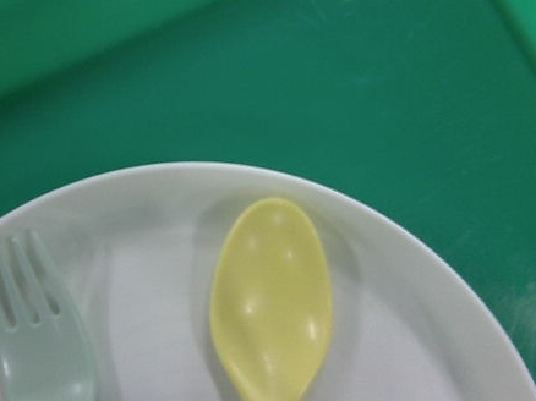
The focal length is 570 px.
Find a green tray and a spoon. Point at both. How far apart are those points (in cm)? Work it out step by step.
Green tray: at (196, 44), depth ≈ 17.7 cm
Spoon: at (269, 305), depth ≈ 15.1 cm
Offset across the image ≈ 7.8 cm
Depth offset = 17.7 - 15.1 = 2.6 cm
Total distance = √(offset across the image² + depth offset²) = √(7.8² + 2.6²) = 8.2 cm
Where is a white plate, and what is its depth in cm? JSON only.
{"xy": [439, 374], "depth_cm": 15.3}
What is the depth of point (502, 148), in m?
0.173
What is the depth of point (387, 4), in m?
0.180
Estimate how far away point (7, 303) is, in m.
0.151
